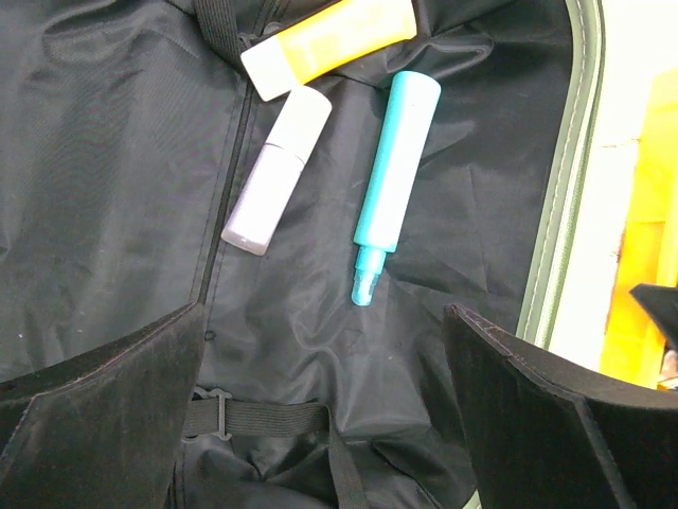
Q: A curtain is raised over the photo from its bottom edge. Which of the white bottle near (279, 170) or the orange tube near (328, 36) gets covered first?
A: the white bottle
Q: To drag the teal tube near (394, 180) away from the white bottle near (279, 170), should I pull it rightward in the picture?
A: yes
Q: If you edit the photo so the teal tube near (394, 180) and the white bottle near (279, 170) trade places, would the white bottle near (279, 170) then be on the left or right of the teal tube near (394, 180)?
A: right
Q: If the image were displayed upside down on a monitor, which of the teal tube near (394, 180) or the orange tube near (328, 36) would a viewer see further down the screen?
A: the orange tube
